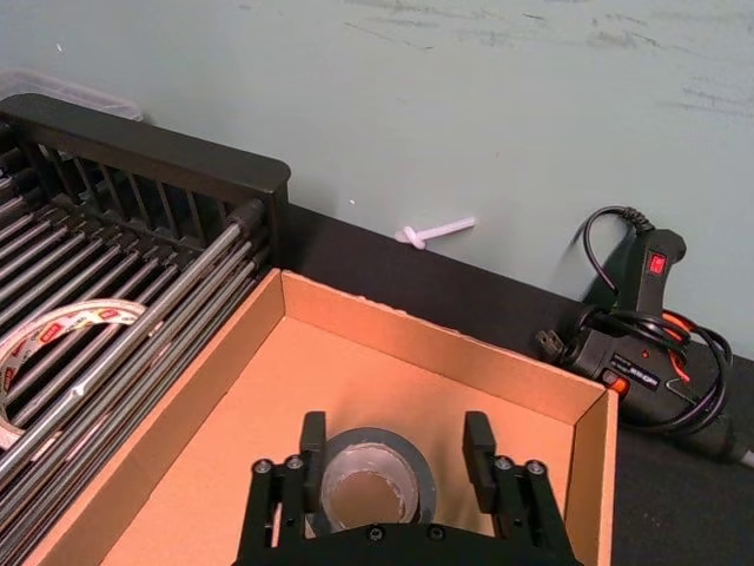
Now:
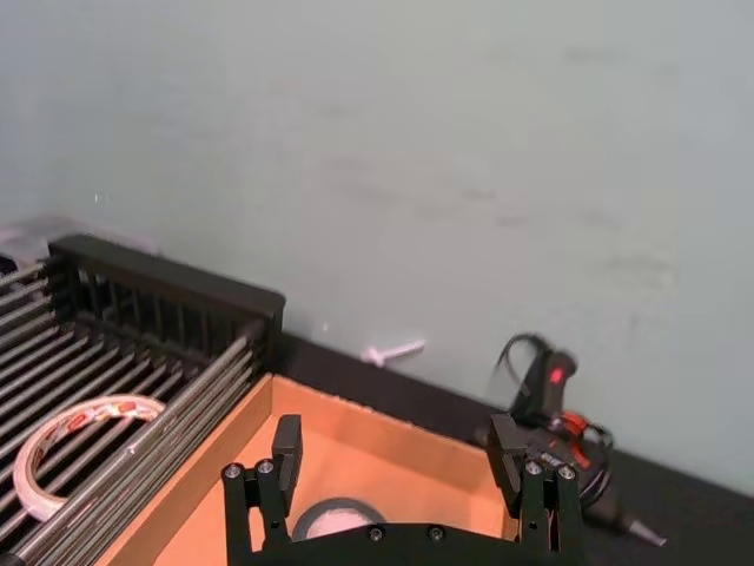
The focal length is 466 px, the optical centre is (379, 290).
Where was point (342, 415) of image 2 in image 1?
[369, 318]
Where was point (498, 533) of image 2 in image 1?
[567, 462]
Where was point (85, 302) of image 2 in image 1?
[57, 183]
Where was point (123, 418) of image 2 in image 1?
[108, 324]
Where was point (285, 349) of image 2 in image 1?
[298, 232]
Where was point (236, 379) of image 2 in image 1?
[236, 273]
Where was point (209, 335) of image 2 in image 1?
[202, 219]
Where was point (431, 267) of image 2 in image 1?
[487, 117]
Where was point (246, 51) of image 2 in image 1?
out of view
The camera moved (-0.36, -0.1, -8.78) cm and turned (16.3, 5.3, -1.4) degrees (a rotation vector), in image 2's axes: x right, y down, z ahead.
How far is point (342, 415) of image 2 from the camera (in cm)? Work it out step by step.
Match in image 1: (369, 318)
Lens distortion: small
Without the rotation = (369, 318) rotated by (-16.3, -5.3, 1.4) degrees = (321, 457)
Shift in y = 457 - 415 = 42 px
Pixels from centre = 457 - 290 = 167 px
Depth = (focal length * move down - pixels from centre * move ahead) / shift = (466 * (-0.1) - 167 * (-8.78)) / 42 = (-46.6 - (-1466.26)) / 42 = 1419.66 / 42 = 33.8 cm
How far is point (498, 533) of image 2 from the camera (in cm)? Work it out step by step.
Match in image 1: (567, 462)
Lens distortion: small
Without the rotation = (567, 462) rotated by (-16.3, -5.3, 1.4) degrees = (538, 631)
Shift in y = 631 - 533 = 98 px
Pixels from centre = 631 - 290 = 341 px
Depth = (focal length * move down - pixels from centre * move ahead) / shift = (466 * (-0.1) - 341 * (-8.78)) / 98 = (-46.6 - (-2993.98)) / 98 = 2947.38 / 98 = 30.1 cm
